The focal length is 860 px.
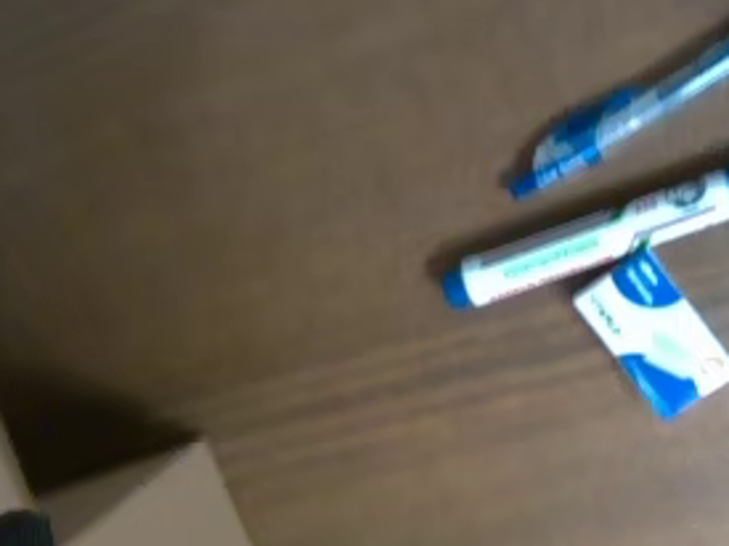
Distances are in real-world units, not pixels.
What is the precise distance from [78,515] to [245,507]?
7.1 cm

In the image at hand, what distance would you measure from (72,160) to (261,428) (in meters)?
0.12

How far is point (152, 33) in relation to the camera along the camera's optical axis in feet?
1.06

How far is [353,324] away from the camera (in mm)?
321

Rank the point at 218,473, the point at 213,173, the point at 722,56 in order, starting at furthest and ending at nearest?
the point at 218,473 → the point at 213,173 → the point at 722,56

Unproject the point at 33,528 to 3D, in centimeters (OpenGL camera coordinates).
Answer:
(-3.4, -2.7, -9.6)

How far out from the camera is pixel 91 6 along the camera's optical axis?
32.7cm

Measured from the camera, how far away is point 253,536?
0.35 metres

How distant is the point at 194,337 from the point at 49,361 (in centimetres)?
6.4

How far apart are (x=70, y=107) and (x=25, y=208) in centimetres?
4.5

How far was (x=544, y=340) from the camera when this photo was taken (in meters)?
0.30

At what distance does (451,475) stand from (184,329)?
11.6 centimetres

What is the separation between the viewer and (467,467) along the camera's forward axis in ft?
1.05

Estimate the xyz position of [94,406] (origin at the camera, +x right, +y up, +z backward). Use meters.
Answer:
(-0.105, -0.053, -0.360)

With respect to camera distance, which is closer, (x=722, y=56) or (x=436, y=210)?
(x=722, y=56)

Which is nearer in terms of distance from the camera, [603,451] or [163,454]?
[603,451]

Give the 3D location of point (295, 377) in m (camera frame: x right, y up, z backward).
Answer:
(-0.024, -0.039, -0.332)

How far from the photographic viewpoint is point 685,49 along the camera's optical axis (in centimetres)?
26.9

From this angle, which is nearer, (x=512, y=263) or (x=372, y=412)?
(x=512, y=263)

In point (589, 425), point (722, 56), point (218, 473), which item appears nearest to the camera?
point (722, 56)

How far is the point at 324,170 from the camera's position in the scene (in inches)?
12.32

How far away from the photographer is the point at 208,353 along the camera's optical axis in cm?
34.1

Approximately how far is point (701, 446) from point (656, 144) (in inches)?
4.23
